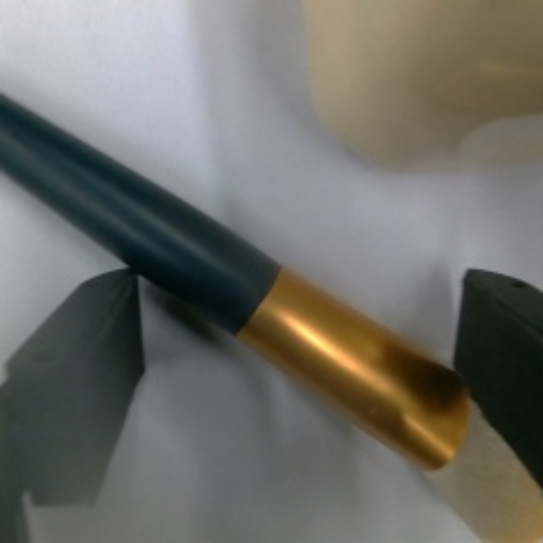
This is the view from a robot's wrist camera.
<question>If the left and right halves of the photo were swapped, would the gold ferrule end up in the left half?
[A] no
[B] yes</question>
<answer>[B] yes</answer>
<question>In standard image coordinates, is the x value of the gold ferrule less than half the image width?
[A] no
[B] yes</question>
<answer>[A] no</answer>
